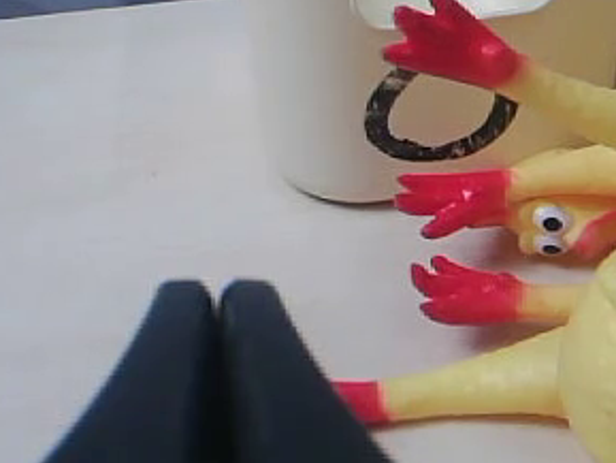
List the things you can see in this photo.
Yellow and red rubber toy, cream container, dark gripper fingers, pale surface.
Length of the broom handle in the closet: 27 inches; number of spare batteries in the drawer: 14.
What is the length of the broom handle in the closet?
27 inches.
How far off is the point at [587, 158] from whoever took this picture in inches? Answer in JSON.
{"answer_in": 17.1}
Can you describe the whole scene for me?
Yellow rubber toy parts with red feet reach in from the right over a pale, flat surface. A cream-coloured container with a dark ring-shaped mark stands behind them. The dark fingers of a gripper point in from the bottom edge.
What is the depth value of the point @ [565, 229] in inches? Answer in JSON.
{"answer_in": 16.9}
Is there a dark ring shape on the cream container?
Yes, there is.
